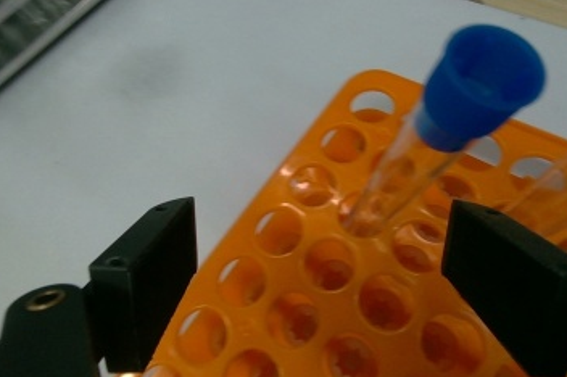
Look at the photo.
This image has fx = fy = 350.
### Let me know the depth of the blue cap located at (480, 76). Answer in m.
about 0.061 m

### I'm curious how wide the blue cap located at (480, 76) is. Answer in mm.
about 15 mm

